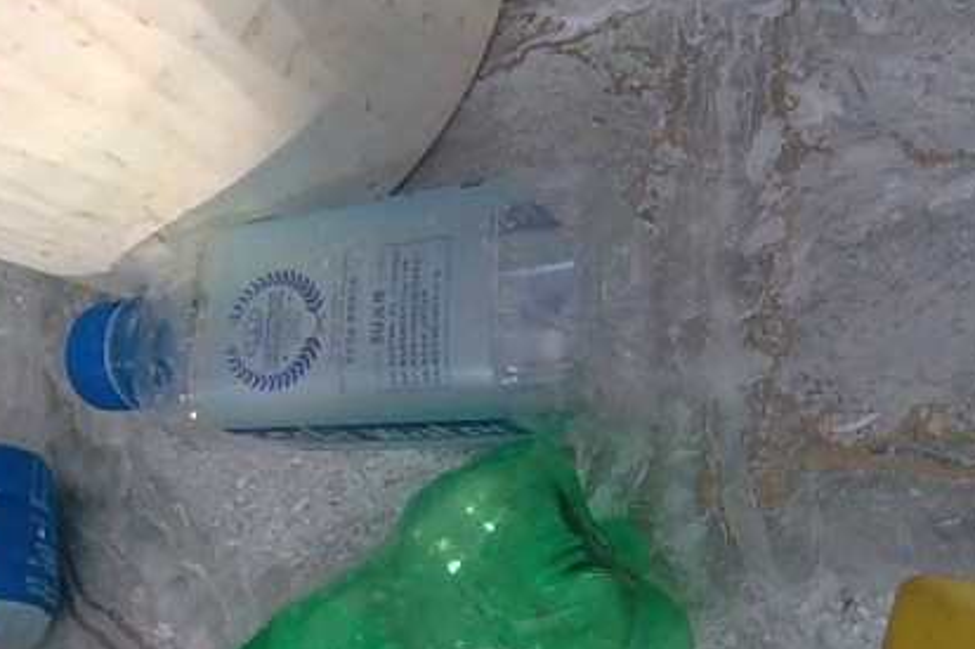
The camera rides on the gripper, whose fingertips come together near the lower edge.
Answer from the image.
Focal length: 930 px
How much further along its pointing direction must the tool tip go to reach the level of the green bottle near x=447, y=636 in cm? -> 5.9 cm.
sideways + vertical offset from gripper axis to the green bottle near x=447, y=636
I need it in cm. -> Right 0.3 cm, down 6.2 cm.
